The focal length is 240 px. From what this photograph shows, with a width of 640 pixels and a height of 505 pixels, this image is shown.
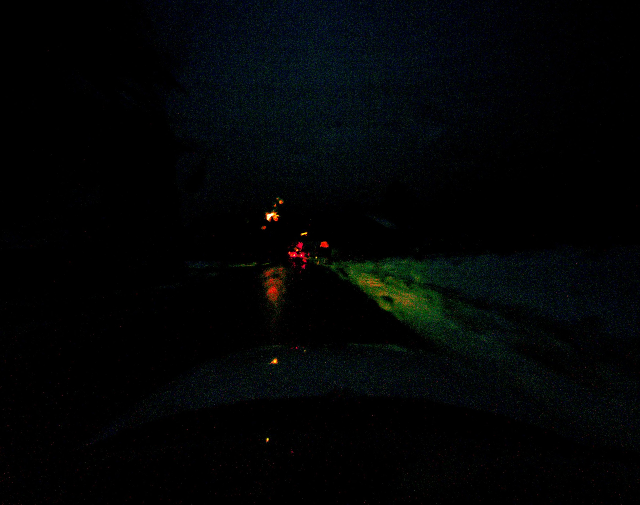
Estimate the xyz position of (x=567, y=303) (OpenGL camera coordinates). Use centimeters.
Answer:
(526, -112, -518)

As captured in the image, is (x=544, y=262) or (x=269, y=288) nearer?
(x=269, y=288)

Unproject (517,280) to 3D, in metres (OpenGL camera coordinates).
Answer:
(7.02, -1.04, -8.69)

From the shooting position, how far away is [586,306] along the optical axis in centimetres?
488

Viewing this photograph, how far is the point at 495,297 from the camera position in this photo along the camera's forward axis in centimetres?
638

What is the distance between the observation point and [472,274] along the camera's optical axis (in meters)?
11.0

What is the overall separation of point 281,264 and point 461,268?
750 inches

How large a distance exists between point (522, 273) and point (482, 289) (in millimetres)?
5168

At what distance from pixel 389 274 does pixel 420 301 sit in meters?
6.72

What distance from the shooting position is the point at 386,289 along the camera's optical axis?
28.3ft

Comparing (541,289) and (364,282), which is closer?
(541,289)

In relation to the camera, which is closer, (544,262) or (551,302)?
(551,302)

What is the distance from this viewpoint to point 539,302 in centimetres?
551

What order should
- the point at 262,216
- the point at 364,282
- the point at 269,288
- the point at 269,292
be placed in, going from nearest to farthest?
the point at 269,292, the point at 269,288, the point at 364,282, the point at 262,216

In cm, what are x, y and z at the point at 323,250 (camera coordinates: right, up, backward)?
(-10, 9, -3115)

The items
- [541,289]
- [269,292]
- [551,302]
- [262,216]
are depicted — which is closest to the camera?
[551,302]

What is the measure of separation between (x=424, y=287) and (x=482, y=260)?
38.8ft

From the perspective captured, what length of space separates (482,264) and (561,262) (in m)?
3.57

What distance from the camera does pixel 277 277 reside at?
1394 cm

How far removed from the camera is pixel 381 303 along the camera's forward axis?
271 inches

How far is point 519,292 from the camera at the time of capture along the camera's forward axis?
6.64m

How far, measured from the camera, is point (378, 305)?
675 centimetres

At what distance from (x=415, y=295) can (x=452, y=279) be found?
4004mm
